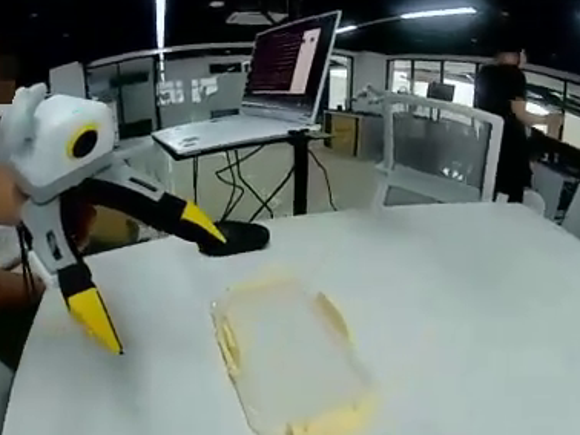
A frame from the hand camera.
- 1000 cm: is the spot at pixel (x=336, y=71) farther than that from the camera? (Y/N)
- N
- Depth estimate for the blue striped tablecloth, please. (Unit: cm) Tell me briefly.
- I don't see the blue striped tablecloth anywhere in the frame.
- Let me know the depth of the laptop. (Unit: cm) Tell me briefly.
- 63.7 cm from the camera.
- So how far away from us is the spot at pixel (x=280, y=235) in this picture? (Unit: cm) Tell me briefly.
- About 50.5 cm from the camera.
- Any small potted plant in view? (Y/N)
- N
